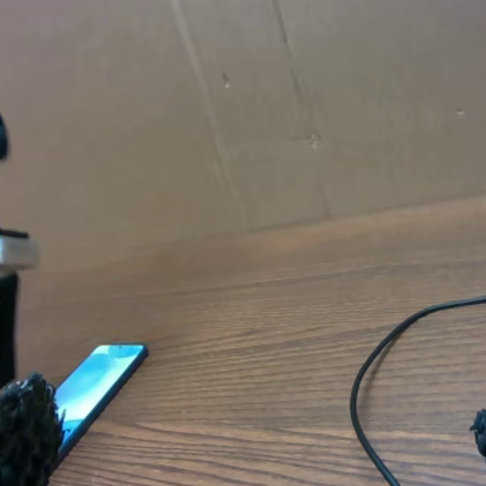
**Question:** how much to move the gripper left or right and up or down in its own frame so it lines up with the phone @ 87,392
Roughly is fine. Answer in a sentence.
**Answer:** Move the gripper 19 cm to the left and 24 cm down.

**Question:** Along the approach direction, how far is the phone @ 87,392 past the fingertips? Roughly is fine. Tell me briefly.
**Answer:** Something like 26 cm.

